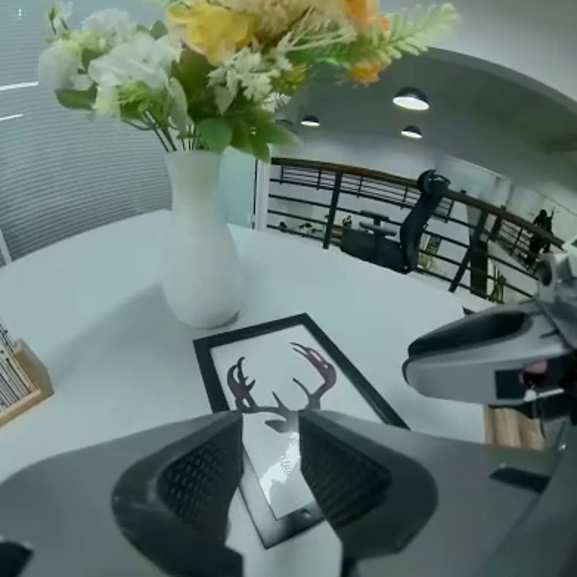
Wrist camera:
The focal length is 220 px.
The span of the white vase from edge to edge is 7.0 cm.
From the lens, the white vase is about 22.1 cm away.
